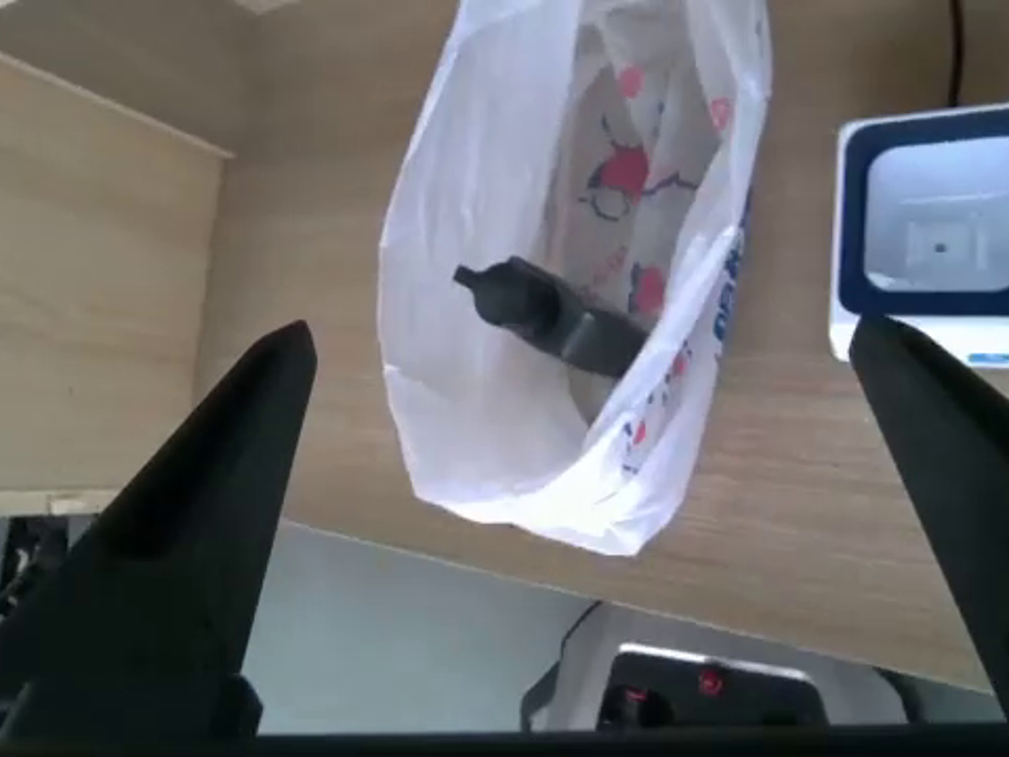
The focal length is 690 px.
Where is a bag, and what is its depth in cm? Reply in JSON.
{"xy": [577, 169], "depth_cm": 45.3}
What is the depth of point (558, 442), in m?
0.419
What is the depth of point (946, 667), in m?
0.332
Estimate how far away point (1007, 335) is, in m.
0.295
